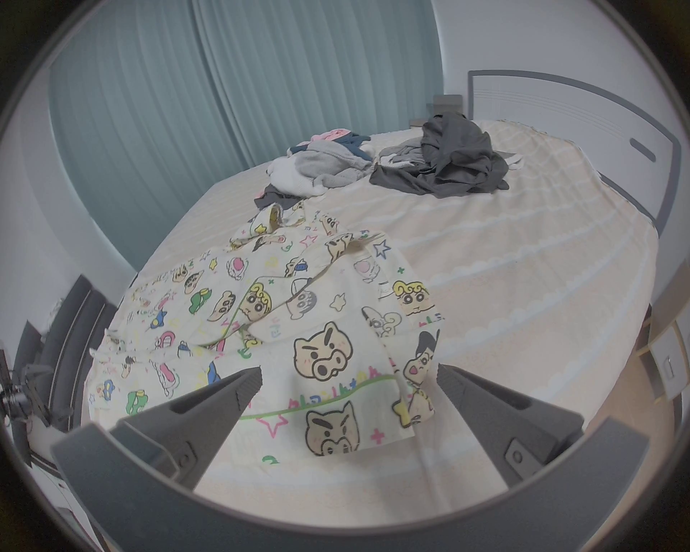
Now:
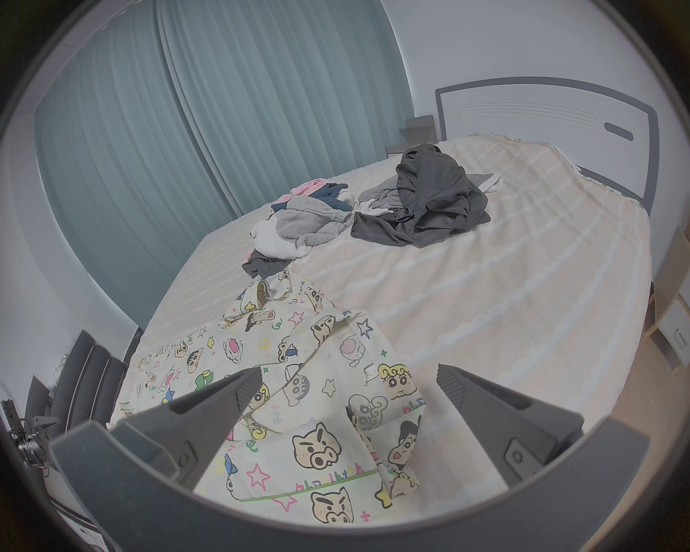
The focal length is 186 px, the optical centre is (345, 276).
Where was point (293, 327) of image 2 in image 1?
[304, 249]
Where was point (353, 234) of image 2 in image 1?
[371, 181]
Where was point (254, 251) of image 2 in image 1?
[269, 185]
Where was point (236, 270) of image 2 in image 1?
[246, 207]
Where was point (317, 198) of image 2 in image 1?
[339, 143]
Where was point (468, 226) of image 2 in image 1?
[487, 188]
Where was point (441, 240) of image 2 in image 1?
[460, 195]
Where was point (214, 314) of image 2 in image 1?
[219, 242]
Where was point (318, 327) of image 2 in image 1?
[333, 242]
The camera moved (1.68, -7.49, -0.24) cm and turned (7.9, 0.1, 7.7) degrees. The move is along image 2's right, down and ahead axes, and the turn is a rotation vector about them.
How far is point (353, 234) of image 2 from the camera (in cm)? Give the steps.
Same point in image 1: (371, 181)
Lens distortion: too large to triangulate
Depth by eye ≈ 44.5 cm
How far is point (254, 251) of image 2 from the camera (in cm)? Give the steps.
Same point in image 1: (269, 185)
Lens distortion: too large to triangulate
Depth by eye ≈ 44.3 cm
